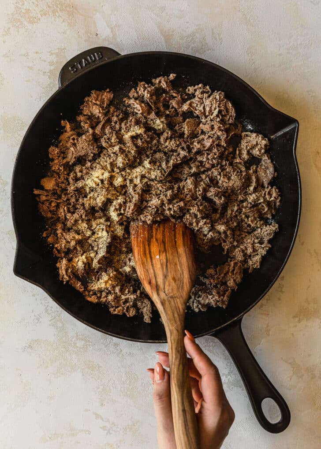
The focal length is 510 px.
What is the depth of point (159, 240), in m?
0.51
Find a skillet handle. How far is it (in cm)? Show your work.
Pixel: (253, 377)
Edges: (226, 327), (281, 431)
Apparent span = sqrt((281 - 226)^2 + (431 - 327)^2) = 118 px
Actual span: about 12.4 cm
Distance from the camera = focal length * actual span / apparent span = 510 * 12.4 / 118 = 53.6 cm
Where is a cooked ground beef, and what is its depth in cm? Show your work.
Pixel: (156, 187)
Edges: (45, 216), (271, 164)
Apparent span = sqrt((271 - 45)^2 + (216 - 164)^2) = 232 px
Actual span: about 23.9 cm
Distance from the camera = focal length * actual span / apparent span = 510 * 23.9 / 232 = 52.5 cm
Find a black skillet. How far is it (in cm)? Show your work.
Pixel: (251, 284)
Edges: (73, 57), (287, 424)
Apparent span = sqrt((287 - 73)^2 + (424 - 57)^2) = 425 px
Actual span: about 44.3 cm
Distance from the camera = focal length * actual span / apparent span = 510 * 44.3 / 425 = 53.2 cm
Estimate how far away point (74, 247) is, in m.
0.52
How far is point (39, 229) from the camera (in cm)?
53.2
